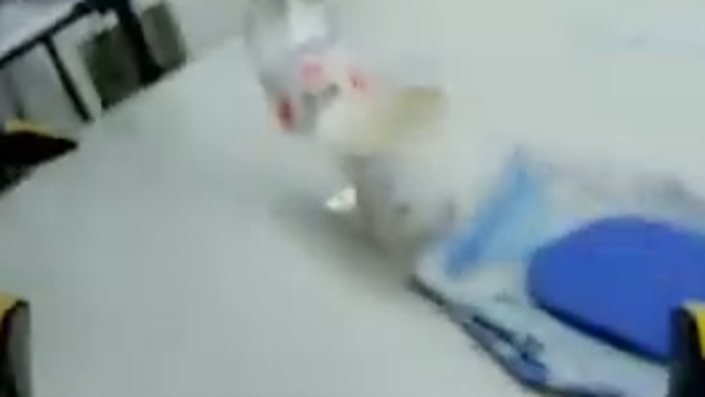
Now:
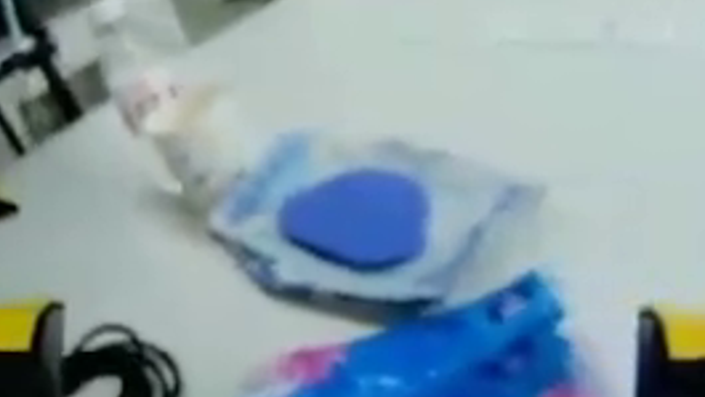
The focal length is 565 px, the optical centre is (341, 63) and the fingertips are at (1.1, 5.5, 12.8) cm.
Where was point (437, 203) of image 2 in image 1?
out of view
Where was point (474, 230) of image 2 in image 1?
out of view
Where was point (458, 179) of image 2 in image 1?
out of view
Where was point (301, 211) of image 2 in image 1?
[562, 274]
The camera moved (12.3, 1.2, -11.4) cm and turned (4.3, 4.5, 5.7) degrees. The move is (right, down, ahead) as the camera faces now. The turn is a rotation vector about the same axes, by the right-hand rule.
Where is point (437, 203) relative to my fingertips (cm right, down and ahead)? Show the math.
In image 1: out of view, so can't triangulate
Estimated depth ≈ 31.6 cm
Right of the camera ≈ 5.6 cm
Down from the camera ≈ 8.1 cm
From the fingertips = (right, down, depth) − fingertips = (5.6, 8.1, 31.6) − (1.1, 5.5, 12.8) = (4.5, 2.6, 18.8) cm
Between the fingers? no
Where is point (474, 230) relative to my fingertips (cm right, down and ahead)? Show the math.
In image 1: out of view, so can't triangulate
Estimated depth ≈ 27.7 cm
Right of the camera ≈ 6.9 cm
Down from the camera ≈ 8.6 cm
From the fingertips = (right, down, depth) − fingertips = (6.9, 8.6, 27.7) − (1.1, 5.5, 12.8) = (5.8, 3.1, 14.9) cm
Between the fingers? no
